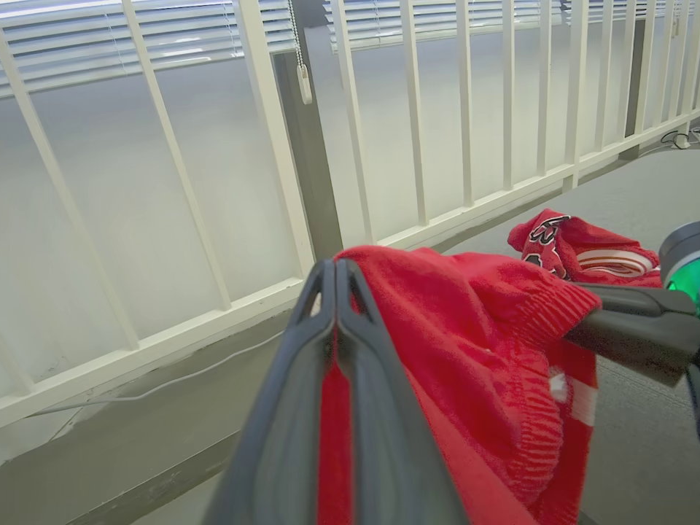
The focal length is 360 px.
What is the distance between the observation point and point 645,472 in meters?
0.38

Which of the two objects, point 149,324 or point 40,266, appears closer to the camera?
point 40,266

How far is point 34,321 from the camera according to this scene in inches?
30.27

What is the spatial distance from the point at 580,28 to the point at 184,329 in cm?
157.9

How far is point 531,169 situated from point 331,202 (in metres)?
0.81

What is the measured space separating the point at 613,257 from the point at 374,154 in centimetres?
82.1

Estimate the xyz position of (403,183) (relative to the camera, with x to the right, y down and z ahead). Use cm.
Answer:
(18.2, -27.0, 121.1)

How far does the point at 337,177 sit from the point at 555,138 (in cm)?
88.6

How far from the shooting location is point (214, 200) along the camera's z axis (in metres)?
0.93

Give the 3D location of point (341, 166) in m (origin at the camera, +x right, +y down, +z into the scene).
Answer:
(-0.025, -0.297, 1.085)

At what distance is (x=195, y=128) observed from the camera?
2.796 feet

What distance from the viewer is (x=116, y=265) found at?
0.84 metres

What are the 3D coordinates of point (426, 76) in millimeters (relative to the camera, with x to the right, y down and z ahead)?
(221, -539, 1018)

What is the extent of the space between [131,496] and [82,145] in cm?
72.9

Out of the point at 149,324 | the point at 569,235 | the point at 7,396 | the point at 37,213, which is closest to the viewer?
the point at 569,235

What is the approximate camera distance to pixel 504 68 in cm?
108.9

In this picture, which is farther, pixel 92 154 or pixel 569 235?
pixel 92 154

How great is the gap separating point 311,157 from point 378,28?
0.36 meters

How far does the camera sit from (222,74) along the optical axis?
84.4 cm

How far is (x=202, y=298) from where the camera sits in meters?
0.98

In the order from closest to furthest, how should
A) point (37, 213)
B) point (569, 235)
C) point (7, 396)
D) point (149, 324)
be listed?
point (569, 235)
point (7, 396)
point (37, 213)
point (149, 324)

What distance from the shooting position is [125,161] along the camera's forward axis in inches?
30.96
